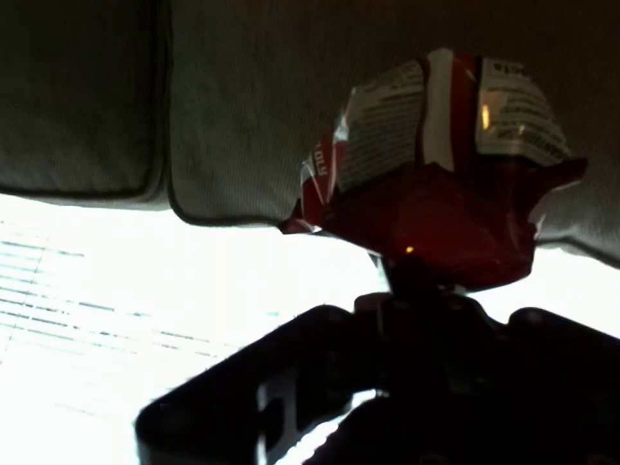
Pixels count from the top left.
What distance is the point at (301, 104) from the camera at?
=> 12.3 in.
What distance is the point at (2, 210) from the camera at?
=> 31.5 in.
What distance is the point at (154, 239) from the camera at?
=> 28.8 in.
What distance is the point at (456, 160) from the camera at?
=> 4.9 in.
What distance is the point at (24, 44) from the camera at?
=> 15.2 in.
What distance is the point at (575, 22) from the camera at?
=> 10.5 in.
